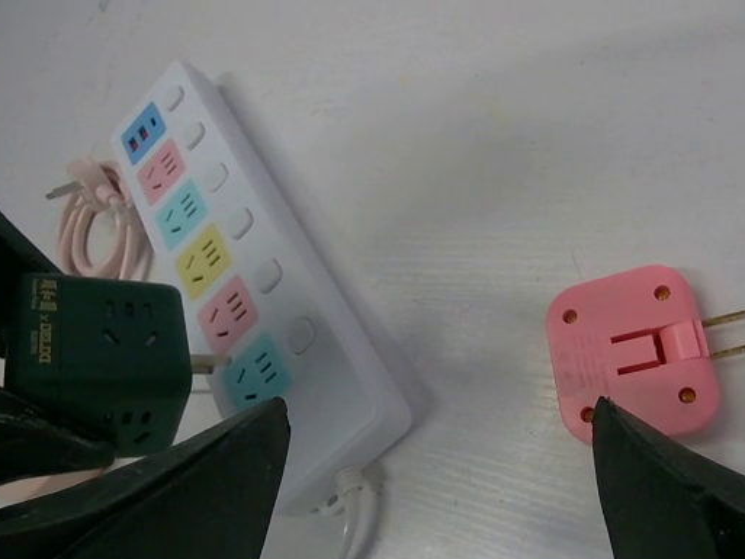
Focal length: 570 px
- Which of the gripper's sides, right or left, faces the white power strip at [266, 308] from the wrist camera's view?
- Left.
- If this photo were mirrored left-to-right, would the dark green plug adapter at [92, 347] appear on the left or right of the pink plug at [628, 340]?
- Right.
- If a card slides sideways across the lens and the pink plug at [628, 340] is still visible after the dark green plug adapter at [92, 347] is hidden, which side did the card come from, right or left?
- Left.
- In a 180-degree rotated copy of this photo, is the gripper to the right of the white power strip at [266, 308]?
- No.
